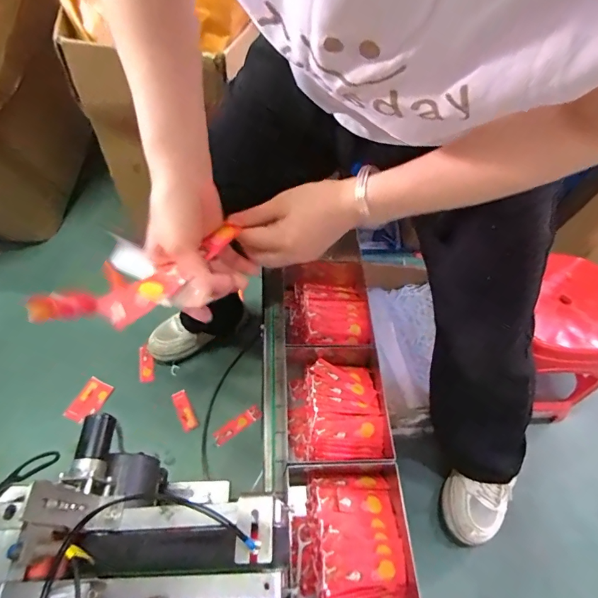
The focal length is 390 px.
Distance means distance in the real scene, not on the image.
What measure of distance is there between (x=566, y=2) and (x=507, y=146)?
0.142m

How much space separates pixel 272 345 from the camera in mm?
624

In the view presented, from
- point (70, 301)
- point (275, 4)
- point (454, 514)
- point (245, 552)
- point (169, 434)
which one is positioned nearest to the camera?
point (275, 4)

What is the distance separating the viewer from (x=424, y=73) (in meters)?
0.223

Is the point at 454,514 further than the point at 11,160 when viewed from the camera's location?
No

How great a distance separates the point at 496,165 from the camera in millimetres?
307

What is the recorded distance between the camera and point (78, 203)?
3.795 feet

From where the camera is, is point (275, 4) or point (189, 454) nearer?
point (275, 4)

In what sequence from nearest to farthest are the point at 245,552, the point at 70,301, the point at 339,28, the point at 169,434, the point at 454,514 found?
the point at 339,28
the point at 70,301
the point at 245,552
the point at 454,514
the point at 169,434

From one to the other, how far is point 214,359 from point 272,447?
0.427 meters

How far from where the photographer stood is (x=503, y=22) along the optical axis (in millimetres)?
181

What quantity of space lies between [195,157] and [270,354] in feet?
1.141

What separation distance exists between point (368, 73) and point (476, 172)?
137 millimetres

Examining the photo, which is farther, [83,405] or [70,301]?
[83,405]

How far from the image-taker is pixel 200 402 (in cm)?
86.6

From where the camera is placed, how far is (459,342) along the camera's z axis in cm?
58.9

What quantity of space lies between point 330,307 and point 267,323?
4.70 inches

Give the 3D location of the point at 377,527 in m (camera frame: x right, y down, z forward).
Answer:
(0.090, 0.259, 0.441)

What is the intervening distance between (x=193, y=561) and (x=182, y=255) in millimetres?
290

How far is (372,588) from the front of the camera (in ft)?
1.350

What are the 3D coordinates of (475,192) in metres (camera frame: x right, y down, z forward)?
(0.152, -0.091, 0.335)

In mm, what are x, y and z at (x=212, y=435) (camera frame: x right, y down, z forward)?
(-185, 291, 828)

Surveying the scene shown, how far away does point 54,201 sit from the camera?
3.617ft
